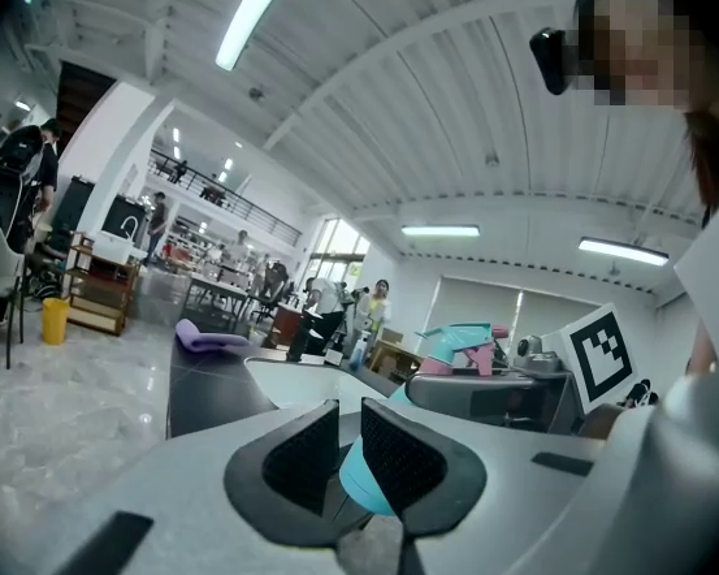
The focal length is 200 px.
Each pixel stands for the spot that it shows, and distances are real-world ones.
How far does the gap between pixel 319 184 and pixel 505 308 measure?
400.0cm

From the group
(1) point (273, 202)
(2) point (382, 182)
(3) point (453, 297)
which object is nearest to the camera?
(2) point (382, 182)

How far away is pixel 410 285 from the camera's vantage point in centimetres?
454.9

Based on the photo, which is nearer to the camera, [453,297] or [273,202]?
[453,297]

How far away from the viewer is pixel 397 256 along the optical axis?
4673 millimetres

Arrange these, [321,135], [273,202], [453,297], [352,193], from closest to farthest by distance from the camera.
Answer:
[321,135] < [352,193] < [453,297] < [273,202]

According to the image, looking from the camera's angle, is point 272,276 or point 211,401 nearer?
point 211,401

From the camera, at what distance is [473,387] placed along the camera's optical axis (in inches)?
4.99

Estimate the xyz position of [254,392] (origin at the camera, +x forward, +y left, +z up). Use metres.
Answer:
(0.333, 0.212, -0.210)

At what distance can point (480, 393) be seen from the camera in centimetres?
12.3

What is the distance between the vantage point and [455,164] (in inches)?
73.58

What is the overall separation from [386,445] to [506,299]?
14.182 ft

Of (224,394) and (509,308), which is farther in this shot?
(509,308)

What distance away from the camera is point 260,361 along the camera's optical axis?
0.52 m

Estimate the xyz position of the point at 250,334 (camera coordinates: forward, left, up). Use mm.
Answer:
(2482, 1537, -657)

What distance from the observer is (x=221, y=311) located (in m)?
2.38

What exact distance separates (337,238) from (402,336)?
2.82 m

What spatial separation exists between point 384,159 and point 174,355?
265.3cm

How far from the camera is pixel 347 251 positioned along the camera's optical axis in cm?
471.5

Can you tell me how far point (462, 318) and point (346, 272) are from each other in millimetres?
2769

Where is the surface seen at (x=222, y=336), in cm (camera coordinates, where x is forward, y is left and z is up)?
(43.4, 35.4, -12.3)

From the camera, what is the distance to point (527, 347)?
0.504 feet

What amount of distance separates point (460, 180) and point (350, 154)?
138.1 cm
